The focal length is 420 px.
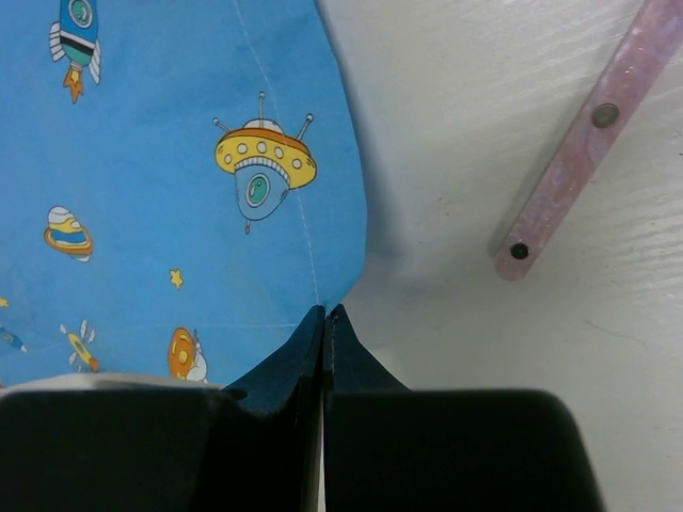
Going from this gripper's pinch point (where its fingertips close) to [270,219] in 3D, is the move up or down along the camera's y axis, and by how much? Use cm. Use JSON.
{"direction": "up", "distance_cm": 3.6}

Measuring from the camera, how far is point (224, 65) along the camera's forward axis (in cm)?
15.6

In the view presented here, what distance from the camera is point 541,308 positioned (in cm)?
14.9

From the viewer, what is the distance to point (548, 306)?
148mm

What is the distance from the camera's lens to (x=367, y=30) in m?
0.13

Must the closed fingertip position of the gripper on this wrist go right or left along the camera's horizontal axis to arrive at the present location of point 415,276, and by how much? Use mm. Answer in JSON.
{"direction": "right", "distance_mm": 34}

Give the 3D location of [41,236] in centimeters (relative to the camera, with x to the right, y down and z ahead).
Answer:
(-19.8, -1.5, 27.3)

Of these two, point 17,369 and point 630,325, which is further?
point 17,369

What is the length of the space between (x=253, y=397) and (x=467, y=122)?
106 millimetres

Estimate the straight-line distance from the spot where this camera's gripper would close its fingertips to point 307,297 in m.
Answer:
0.04

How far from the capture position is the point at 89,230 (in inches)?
9.68

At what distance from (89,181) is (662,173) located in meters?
0.25

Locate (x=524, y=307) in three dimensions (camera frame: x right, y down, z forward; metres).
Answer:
(0.065, 0.018, 0.152)

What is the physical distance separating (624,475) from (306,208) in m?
0.16

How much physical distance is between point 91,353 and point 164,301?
12.5 centimetres

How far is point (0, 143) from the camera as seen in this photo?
0.799 ft

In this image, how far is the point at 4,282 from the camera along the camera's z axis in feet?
1.06

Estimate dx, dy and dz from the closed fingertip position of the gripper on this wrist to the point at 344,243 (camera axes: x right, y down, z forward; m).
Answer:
(0.005, -0.025, 0.019)

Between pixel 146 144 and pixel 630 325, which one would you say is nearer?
pixel 630 325

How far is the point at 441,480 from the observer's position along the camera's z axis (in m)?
0.03

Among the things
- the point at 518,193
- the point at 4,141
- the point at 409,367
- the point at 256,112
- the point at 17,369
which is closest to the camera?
the point at 518,193

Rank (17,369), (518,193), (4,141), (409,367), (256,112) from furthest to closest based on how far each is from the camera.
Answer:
(17,369) > (4,141) > (409,367) > (256,112) > (518,193)

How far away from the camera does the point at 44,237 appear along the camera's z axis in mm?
272

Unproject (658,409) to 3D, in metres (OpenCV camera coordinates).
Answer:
(0.110, 0.052, 0.146)

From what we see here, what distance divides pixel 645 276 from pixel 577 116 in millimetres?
54

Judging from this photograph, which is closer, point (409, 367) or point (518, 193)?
point (518, 193)

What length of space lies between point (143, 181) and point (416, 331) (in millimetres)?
148
